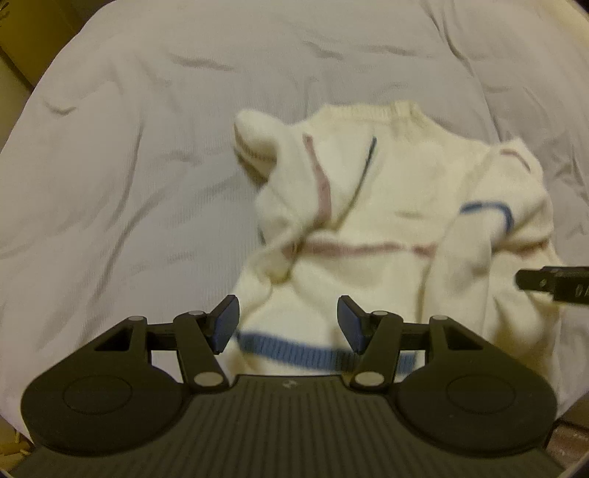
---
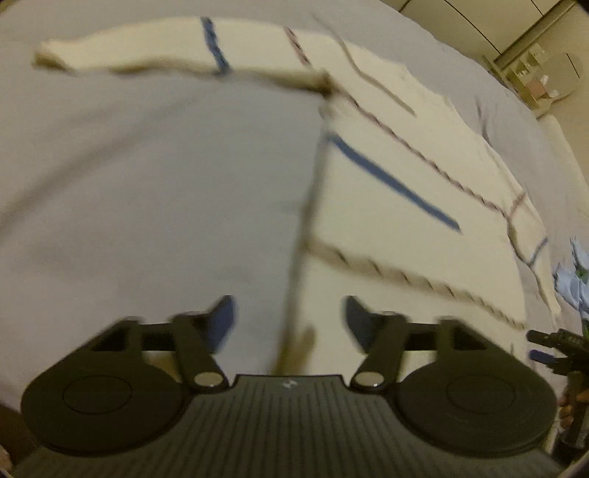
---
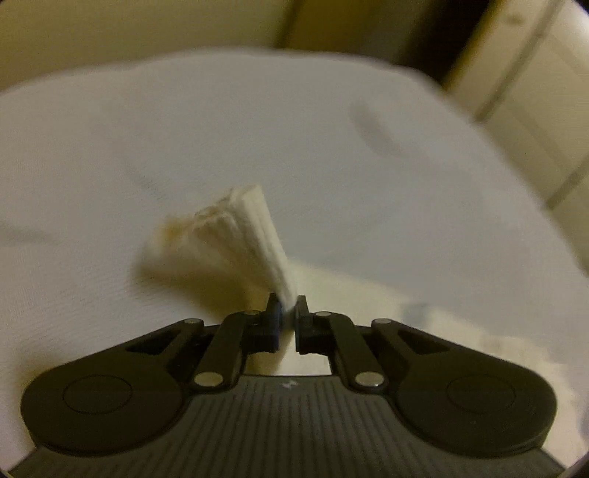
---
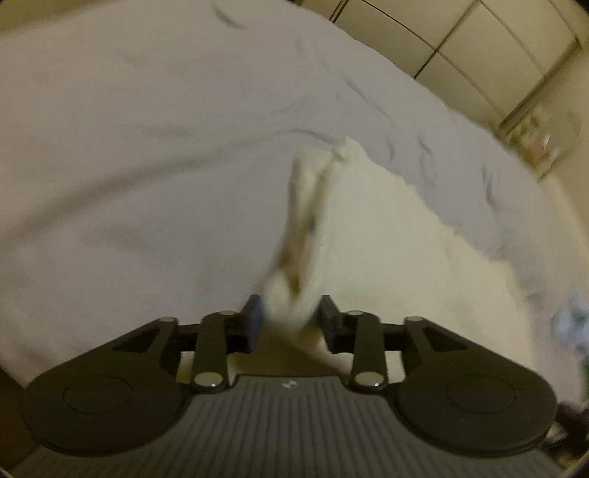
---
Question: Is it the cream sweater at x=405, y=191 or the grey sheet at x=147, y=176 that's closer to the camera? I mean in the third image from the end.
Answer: The grey sheet.

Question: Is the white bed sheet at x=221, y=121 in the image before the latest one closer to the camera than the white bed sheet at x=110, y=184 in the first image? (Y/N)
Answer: Y.

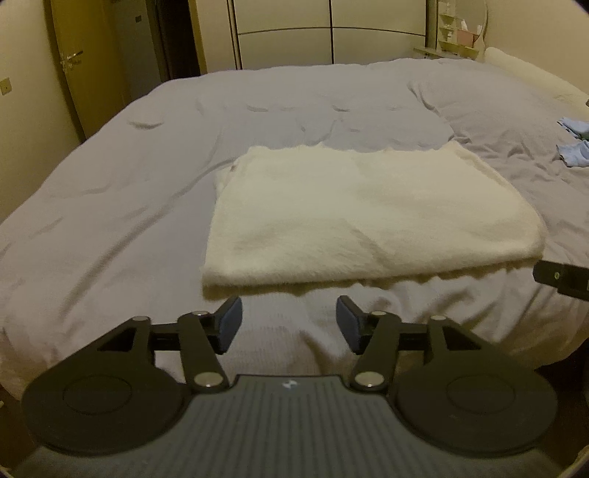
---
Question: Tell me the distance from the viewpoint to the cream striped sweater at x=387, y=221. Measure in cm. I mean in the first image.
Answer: About 26.7 cm.

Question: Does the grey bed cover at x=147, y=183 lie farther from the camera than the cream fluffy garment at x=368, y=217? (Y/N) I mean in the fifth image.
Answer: Y.

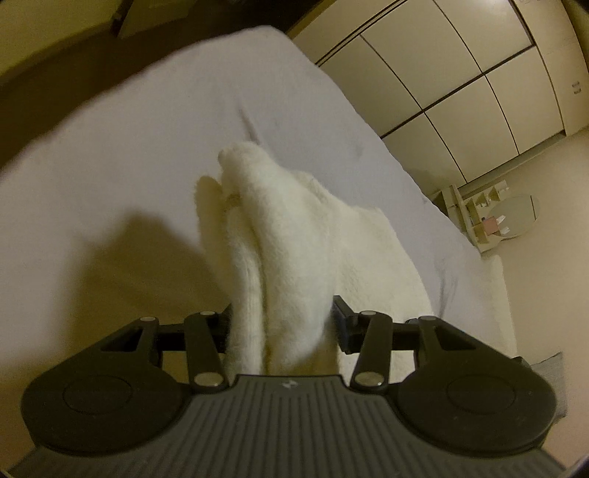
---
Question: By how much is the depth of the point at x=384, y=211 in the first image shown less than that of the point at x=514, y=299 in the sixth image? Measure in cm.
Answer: 111.2 cm.

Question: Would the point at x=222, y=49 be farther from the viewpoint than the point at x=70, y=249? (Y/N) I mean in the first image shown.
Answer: Y.

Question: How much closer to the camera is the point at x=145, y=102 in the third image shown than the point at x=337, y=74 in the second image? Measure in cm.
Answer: 10.7 cm.

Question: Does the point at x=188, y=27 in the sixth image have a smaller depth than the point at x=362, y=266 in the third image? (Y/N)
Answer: N.

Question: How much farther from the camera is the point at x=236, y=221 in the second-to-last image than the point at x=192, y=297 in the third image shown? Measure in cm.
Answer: 13.4 cm.

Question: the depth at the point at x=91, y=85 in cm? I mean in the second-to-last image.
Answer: About 133.1 cm.

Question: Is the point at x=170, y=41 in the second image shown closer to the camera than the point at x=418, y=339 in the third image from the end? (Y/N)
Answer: N.

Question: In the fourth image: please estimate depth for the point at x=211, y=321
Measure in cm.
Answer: About 9.7 cm.

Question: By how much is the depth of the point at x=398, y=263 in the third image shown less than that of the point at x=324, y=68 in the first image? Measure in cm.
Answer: 12.8 cm.

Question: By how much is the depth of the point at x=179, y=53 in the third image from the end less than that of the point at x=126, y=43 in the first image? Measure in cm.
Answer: 6.4 cm.

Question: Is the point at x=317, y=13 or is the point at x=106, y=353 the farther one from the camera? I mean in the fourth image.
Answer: The point at x=317, y=13.

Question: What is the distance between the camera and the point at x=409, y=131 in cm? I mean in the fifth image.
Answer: About 59.0 cm.

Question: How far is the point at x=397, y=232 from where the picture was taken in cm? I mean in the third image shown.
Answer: About 25.9 cm.

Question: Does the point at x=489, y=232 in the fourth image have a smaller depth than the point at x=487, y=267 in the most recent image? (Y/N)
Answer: Y.

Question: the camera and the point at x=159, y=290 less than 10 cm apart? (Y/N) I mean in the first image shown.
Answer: N.

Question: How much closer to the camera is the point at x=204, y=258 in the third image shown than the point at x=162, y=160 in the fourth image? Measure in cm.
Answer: 7.6 cm.

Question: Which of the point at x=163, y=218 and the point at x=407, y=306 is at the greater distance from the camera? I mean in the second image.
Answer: The point at x=407, y=306.

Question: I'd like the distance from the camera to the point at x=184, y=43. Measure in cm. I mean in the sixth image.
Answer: About 140.9 cm.

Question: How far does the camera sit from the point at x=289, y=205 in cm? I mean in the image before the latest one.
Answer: About 30.1 cm.

